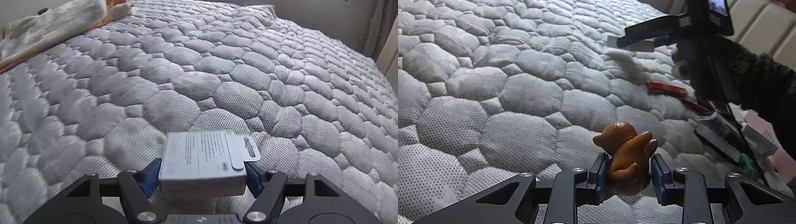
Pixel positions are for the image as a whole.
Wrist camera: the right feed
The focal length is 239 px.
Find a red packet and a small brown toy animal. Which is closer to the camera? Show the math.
Red packet: pixel (665, 89), depth ≈ 41.4 cm
Small brown toy animal: pixel (627, 156), depth ≈ 11.9 cm
Depths: 11.9 < 41.4
Closer: small brown toy animal
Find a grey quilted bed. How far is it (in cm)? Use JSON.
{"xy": [500, 70], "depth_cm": 26.0}
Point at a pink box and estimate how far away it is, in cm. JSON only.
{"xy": [784, 162], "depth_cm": 36.4}
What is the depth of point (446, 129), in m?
0.165
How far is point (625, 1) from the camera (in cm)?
103.5
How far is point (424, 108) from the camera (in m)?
0.167
